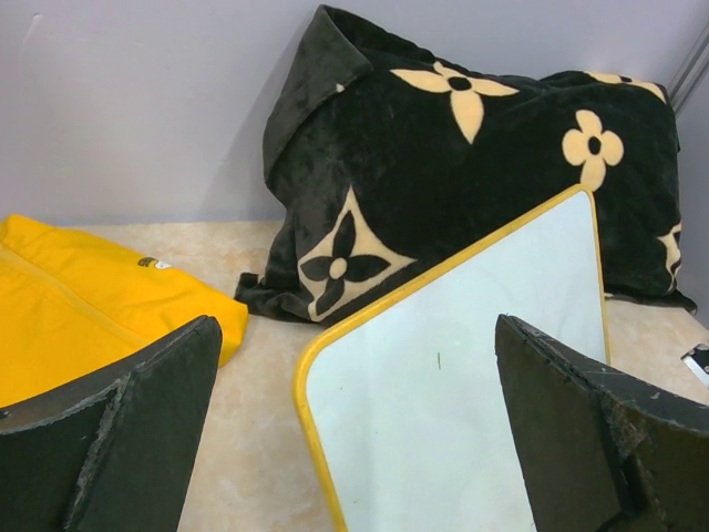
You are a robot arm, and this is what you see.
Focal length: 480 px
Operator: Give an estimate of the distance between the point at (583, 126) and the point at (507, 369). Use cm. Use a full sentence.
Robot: The distance of the point at (583, 126) from the point at (507, 369) is about 56.2 centimeters.
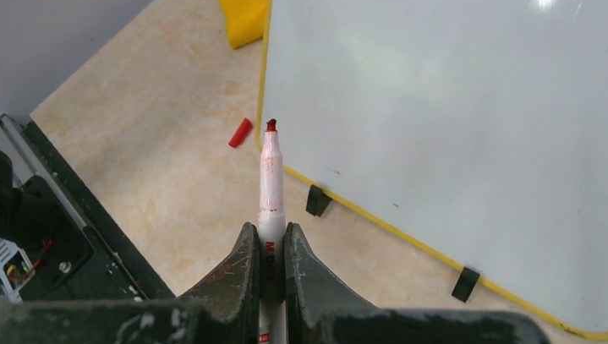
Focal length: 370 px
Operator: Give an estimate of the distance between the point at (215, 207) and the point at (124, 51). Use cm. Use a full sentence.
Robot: The distance of the point at (215, 207) from the point at (124, 51) is about 39.5 centimeters.
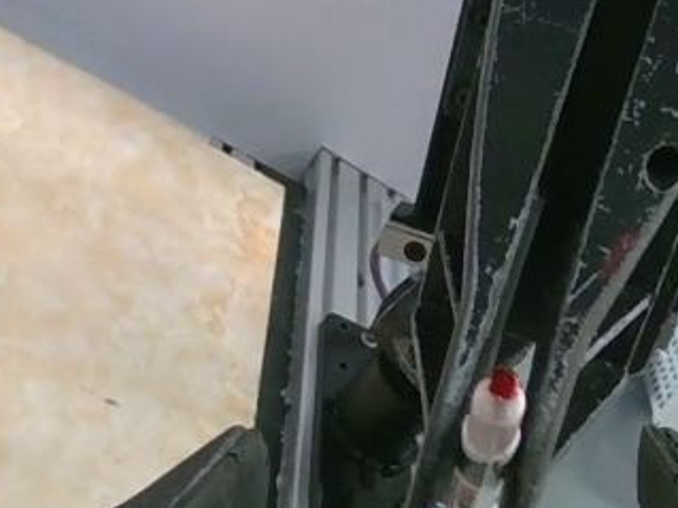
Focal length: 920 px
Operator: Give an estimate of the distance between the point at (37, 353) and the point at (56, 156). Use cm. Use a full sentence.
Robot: The distance of the point at (37, 353) from the point at (56, 156) is about 16.9 centimeters.
